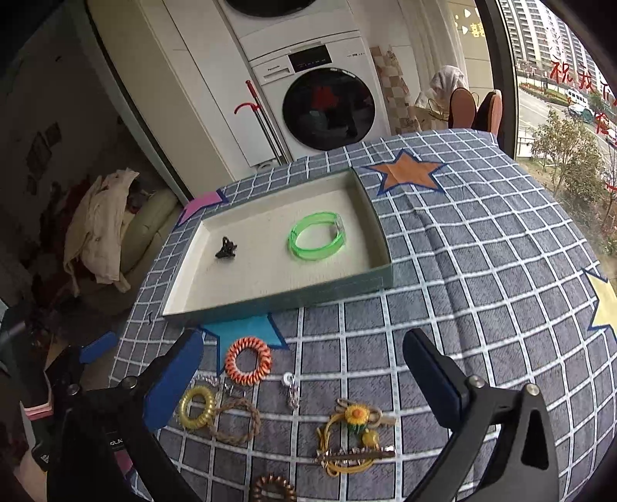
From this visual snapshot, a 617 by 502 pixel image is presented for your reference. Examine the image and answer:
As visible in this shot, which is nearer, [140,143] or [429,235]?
[429,235]

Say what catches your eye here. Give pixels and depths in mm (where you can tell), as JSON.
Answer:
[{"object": "checked cloth", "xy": [482, 270], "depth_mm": 195}, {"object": "barrette-like bar", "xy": [355, 455], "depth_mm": 131}, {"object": "tray", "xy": [380, 284], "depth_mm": 220}, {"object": "green bangle", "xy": [316, 236]}, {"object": "blue star", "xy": [246, 328], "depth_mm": 255}]

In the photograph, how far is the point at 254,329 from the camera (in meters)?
0.252

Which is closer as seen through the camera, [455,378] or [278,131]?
[455,378]

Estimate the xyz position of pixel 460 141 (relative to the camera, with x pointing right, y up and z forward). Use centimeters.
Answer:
(32.6, 25.2, 36.0)

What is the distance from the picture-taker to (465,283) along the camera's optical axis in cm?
19.4

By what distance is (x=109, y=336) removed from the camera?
192mm

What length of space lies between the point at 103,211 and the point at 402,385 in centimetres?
135.6

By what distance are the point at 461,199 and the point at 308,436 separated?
33.3 centimetres

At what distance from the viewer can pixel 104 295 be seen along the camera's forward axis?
3.460 ft

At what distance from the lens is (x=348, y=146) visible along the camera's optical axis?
0.474m

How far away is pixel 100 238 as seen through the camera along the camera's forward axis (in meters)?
0.853

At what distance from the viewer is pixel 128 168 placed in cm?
100.4

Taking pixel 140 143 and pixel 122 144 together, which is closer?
pixel 140 143

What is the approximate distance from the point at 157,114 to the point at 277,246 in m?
1.021

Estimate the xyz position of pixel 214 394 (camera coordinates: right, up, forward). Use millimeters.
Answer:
(-93, -137, 211)

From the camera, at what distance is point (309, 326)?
231 mm

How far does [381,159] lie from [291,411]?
0.419 m
